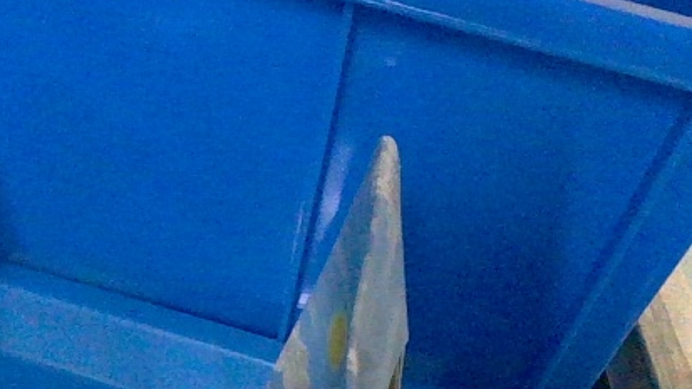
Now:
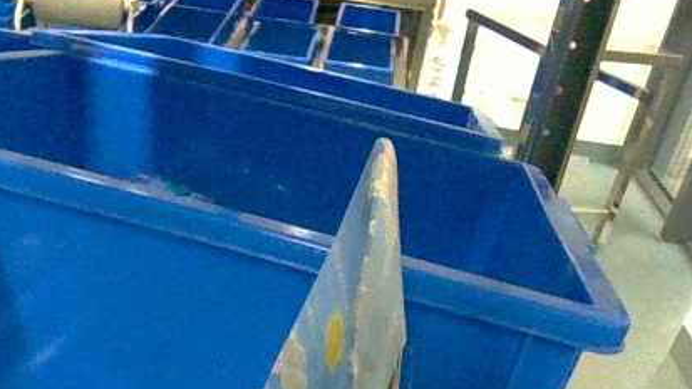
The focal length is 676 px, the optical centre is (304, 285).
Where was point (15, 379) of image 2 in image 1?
out of view
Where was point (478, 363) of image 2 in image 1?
[601, 152]
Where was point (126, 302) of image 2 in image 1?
[65, 78]
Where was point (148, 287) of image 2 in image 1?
[93, 51]
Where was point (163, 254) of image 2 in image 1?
out of view
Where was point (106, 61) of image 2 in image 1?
out of view
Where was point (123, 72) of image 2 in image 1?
out of view
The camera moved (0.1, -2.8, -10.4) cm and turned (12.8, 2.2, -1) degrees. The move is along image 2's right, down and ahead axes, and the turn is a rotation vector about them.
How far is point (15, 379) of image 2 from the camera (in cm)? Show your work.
Same point in image 1: out of view, so can't triangulate
Estimated depth ≈ 37.3 cm
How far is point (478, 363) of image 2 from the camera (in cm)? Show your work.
Same point in image 1: (601, 152)
Lens distortion: small
Corrected for the turn = (601, 152) rotated by (-12.8, -2.2, 1) degrees = (567, 310)
Disparity in x = 567 - 478 = 89 px
Pixels from centre = 567 - 304 = 263 px
Depth = (focal length × move right - pixels from centre × move ahead) / disparity = (676 × 0.1 - 263 × (-10.4)) / 89 = (67.6 - (-2735.2)) / 89 = 2802.8 / 89 = 31.5 cm
